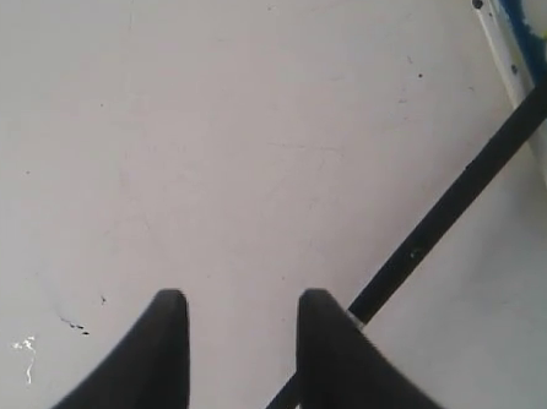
| the tray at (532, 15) left/right of gripper | Right |
| fingers to the tray forward along the approach axis | 191 mm |
